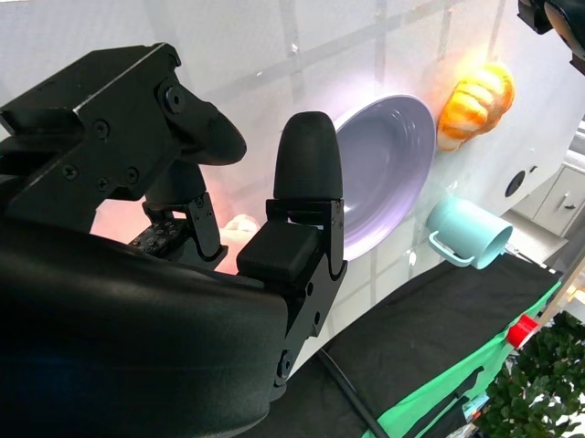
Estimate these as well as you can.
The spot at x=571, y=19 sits 8.1 in from the camera.
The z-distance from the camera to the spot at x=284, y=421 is 31.5 in.
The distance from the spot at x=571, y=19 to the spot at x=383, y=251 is 14.0 in.
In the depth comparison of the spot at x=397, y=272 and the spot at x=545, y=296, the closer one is the spot at x=397, y=272.
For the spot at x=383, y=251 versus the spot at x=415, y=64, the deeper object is the spot at x=383, y=251.
